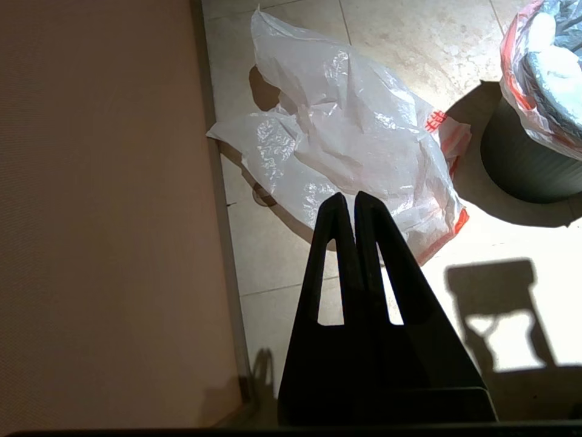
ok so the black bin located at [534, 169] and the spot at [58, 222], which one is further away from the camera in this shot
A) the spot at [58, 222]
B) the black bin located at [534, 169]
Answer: B)
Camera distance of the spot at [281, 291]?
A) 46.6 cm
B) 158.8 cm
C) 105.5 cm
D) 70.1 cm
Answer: D)
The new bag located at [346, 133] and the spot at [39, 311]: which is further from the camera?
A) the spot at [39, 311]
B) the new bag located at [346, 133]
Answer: B)
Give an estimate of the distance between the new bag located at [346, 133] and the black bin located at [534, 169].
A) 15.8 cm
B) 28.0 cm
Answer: B)
